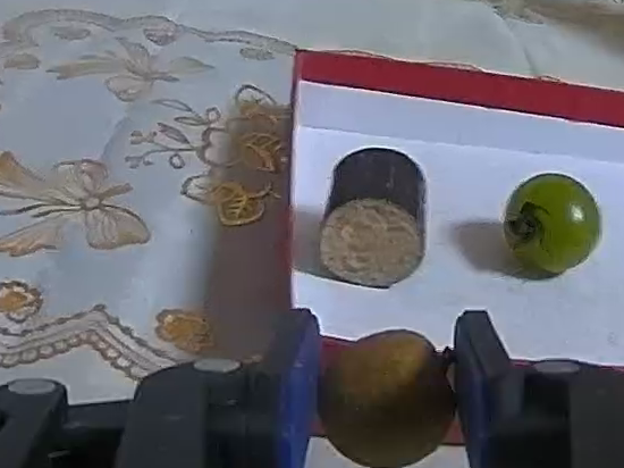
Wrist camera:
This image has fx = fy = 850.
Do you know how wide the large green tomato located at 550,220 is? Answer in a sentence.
I'd estimate 0.034 metres.
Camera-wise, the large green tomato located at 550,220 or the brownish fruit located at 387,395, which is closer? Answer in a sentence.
The brownish fruit is closer.
